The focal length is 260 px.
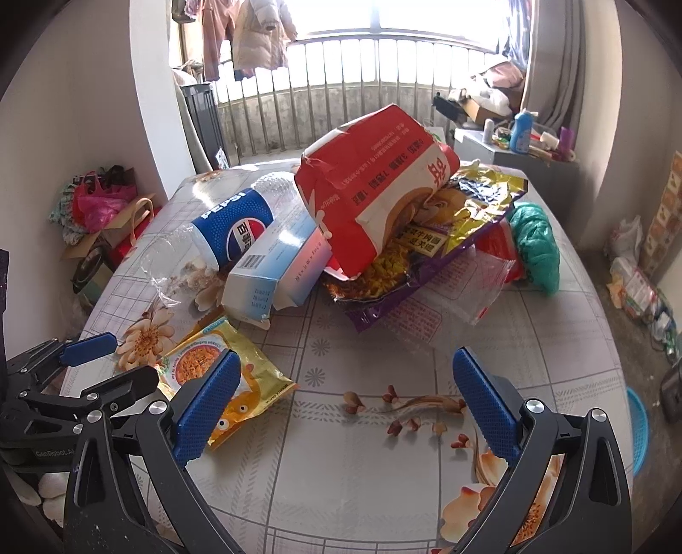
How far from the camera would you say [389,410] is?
153 mm

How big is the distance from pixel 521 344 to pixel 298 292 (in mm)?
185

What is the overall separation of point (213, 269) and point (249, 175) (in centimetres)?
29.7

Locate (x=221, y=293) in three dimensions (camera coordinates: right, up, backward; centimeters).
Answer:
(-12.6, -1.2, -23.6)

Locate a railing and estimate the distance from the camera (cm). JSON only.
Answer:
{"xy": [341, 85], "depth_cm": 167.7}

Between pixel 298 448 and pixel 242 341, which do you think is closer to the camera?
pixel 298 448

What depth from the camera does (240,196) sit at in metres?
0.25

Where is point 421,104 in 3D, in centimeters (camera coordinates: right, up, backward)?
(59.2, 146.0, -174.0)

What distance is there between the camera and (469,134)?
3.086 feet

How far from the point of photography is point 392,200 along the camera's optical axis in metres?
0.18

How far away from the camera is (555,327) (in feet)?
0.60

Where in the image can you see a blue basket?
(637, 431)

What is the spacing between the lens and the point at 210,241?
0.22m

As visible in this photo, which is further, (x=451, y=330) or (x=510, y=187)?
(x=510, y=187)

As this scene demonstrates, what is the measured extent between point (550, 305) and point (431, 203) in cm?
15.5

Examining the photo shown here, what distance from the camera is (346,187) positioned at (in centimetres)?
16.7

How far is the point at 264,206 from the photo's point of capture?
254mm

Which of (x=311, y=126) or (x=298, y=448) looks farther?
(x=311, y=126)

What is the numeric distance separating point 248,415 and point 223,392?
75 mm
